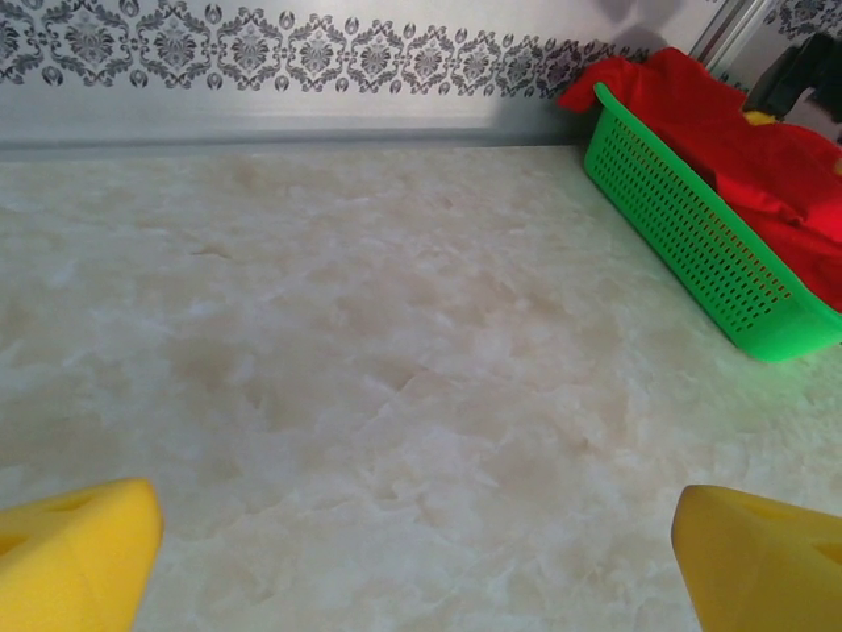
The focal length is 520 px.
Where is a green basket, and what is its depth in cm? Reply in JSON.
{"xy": [738, 279], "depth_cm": 46.0}
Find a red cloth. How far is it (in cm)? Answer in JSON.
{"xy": [772, 171], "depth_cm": 48.7}
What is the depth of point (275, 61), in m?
0.46
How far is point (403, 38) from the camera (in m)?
0.49
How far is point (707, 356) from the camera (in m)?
0.47
